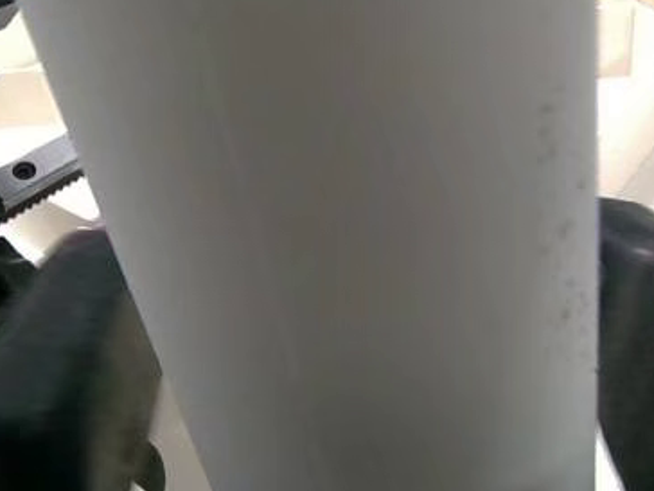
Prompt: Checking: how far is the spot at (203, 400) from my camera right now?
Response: approx. 6.5 centimeters

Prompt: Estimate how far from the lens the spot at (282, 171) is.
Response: approx. 5.2 centimeters

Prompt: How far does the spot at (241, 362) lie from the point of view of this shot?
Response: approx. 6.0 centimeters

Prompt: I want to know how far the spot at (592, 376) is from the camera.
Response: approx. 6.8 centimeters

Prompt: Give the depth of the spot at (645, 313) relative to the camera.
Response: approx. 7.1 centimeters

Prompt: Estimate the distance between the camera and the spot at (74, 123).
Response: approx. 5.6 centimeters

